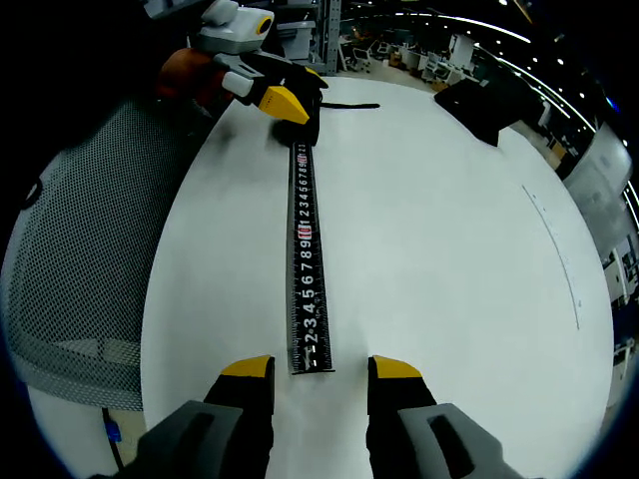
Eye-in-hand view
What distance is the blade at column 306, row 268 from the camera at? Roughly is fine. approx. 6 inches
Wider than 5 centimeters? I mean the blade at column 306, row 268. no
